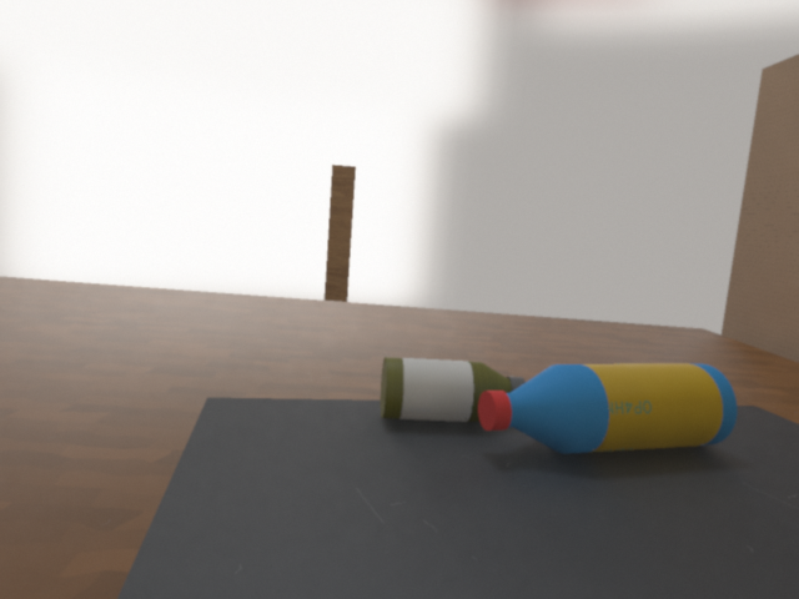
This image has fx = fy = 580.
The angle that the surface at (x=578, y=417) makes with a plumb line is 6 deg.
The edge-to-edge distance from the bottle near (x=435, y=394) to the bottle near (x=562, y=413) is 1.5 cm.
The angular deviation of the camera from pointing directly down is 82 deg.
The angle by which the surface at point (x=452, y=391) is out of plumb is 16 deg.
